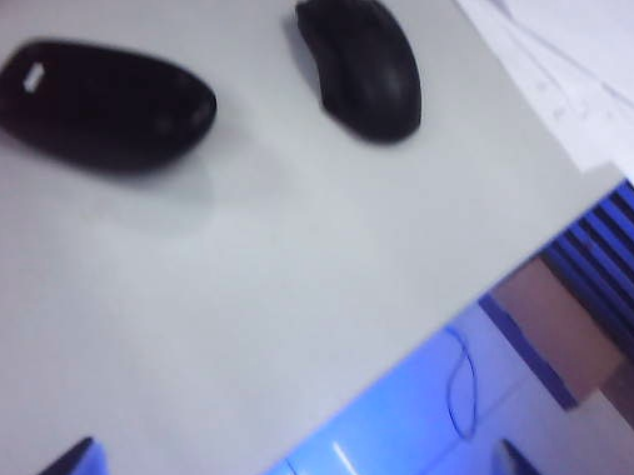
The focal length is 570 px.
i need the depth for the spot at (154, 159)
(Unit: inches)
11.2 in
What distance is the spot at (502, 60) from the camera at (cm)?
41.2 cm
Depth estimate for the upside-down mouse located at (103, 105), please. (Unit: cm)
27.7 cm
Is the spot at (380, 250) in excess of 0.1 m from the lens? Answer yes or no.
yes
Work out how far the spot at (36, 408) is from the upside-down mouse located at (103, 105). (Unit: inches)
5.4 in
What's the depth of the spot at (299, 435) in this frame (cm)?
26.3 cm
